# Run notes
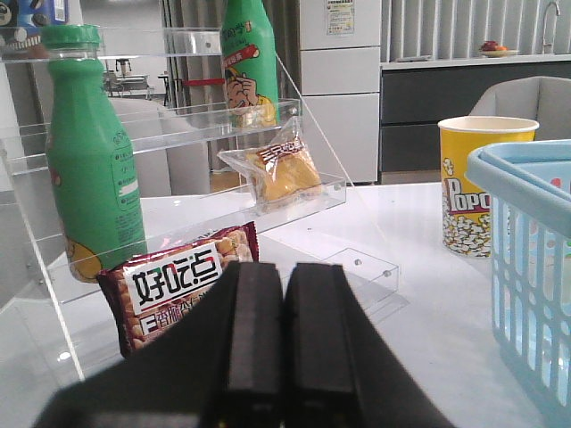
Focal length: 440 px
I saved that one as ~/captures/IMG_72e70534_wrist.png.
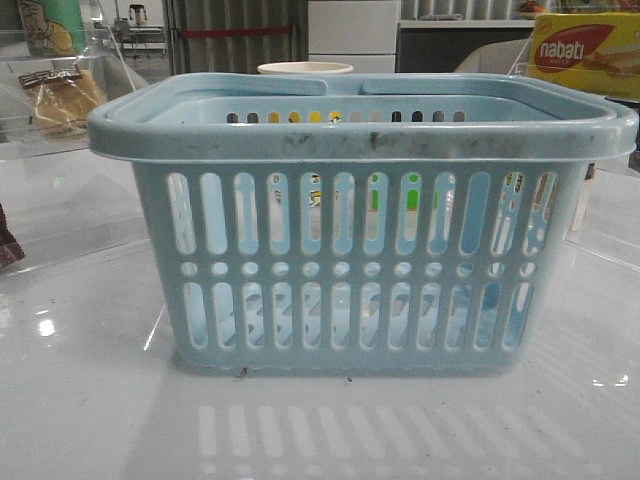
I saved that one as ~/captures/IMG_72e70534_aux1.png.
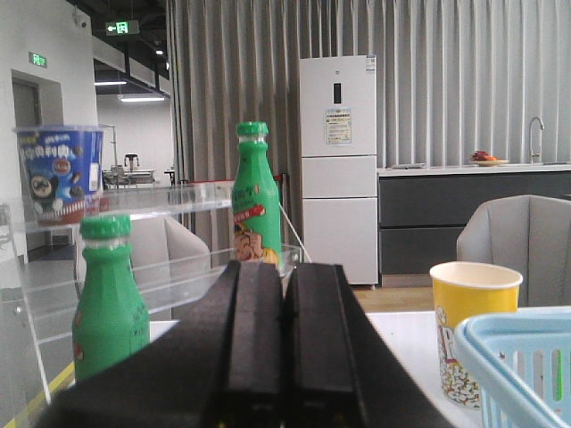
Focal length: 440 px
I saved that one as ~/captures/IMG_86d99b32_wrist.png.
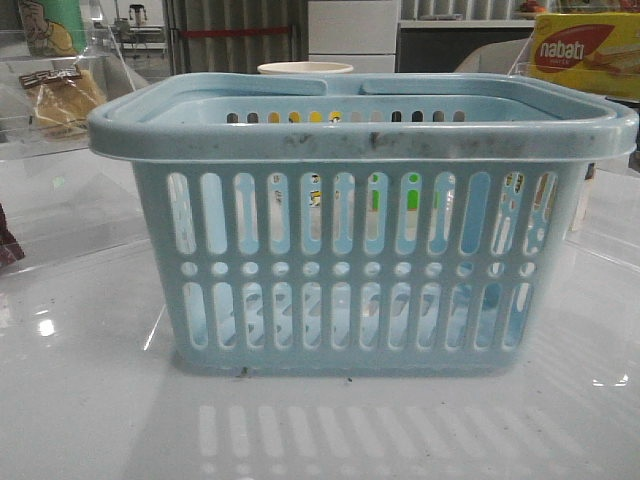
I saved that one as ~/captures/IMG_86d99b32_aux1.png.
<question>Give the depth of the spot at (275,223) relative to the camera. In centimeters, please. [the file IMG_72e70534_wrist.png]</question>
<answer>48.1 cm</answer>
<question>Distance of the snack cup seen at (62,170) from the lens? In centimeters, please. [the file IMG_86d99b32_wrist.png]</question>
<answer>48.6 cm</answer>
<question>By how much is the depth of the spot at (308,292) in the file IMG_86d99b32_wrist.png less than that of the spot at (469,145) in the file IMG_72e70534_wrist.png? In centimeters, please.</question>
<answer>45.2 cm</answer>
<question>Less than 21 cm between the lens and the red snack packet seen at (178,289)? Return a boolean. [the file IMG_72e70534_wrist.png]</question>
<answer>false</answer>
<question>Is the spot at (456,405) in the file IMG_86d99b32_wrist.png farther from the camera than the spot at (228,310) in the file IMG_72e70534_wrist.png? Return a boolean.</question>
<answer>true</answer>
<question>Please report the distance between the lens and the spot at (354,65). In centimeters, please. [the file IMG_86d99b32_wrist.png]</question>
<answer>346.6 cm</answer>
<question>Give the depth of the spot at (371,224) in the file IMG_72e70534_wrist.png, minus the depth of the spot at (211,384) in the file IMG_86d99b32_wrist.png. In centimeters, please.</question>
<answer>66.9 cm</answer>
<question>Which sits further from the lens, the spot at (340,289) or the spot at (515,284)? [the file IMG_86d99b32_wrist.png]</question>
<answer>the spot at (515,284)</answer>
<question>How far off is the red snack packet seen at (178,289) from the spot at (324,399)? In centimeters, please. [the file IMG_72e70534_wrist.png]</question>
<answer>30.6 cm</answer>
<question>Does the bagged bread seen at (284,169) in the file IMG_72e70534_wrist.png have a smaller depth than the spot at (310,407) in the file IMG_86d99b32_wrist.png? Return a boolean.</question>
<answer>false</answer>
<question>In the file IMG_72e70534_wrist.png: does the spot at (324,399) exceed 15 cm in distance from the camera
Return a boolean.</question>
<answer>false</answer>
